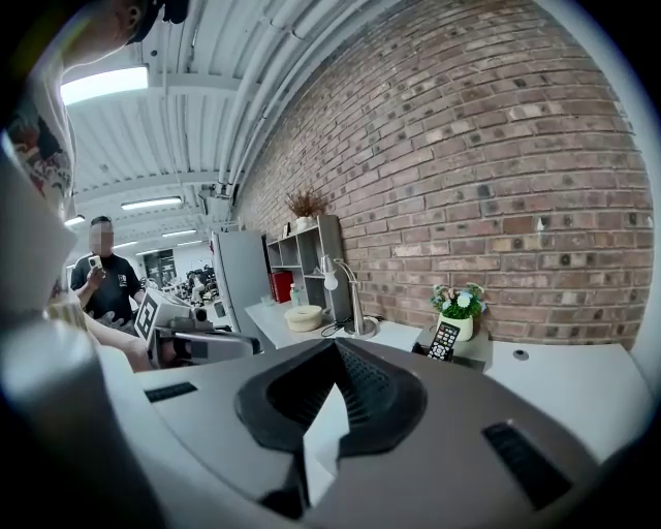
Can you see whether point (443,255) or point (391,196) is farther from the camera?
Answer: Point (391,196) is farther.
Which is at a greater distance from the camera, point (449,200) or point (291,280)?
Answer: My answer is point (291,280).
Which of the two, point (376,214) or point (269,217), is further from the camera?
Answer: Point (269,217) is the farther one.
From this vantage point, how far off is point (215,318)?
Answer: 286.4 cm or so.
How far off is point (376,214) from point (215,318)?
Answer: That's roughly 385.9 cm.
